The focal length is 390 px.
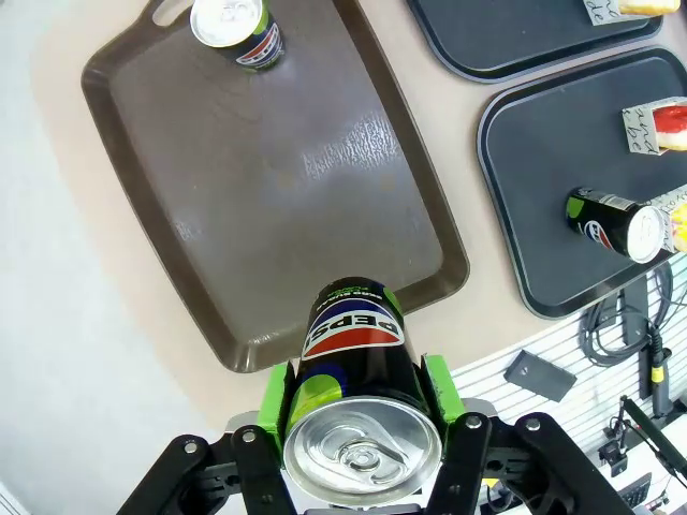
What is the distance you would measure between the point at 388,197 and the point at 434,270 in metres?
0.091

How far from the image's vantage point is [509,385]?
2.027 ft

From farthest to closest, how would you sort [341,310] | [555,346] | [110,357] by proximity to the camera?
[555,346] > [110,357] > [341,310]

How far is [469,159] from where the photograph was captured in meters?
0.364

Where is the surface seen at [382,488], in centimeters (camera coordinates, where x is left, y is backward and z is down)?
(-1.3, -11.0, 7.2)

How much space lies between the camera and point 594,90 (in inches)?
13.13

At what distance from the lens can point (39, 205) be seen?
15.06 inches

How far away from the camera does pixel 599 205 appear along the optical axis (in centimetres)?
31.3

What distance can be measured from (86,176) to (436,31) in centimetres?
40.7

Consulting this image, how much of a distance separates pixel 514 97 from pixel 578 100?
0.080 m

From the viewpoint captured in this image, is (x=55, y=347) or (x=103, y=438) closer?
(x=55, y=347)

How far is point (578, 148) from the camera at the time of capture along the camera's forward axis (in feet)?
1.165

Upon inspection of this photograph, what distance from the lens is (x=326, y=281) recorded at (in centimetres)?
40.4

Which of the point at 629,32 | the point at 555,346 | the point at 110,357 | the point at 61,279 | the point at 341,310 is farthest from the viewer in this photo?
the point at 555,346

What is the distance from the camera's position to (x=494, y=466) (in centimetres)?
9.5

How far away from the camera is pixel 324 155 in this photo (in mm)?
363

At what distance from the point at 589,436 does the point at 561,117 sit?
0.715 meters

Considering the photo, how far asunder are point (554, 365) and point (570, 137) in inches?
17.12

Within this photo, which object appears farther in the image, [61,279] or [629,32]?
[61,279]

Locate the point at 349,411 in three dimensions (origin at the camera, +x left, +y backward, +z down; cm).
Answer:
(-0.2, -10.5, 4.2)

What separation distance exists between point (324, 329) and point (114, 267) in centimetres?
36.5

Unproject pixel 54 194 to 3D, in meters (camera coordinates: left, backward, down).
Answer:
(0.354, -0.378, -0.083)
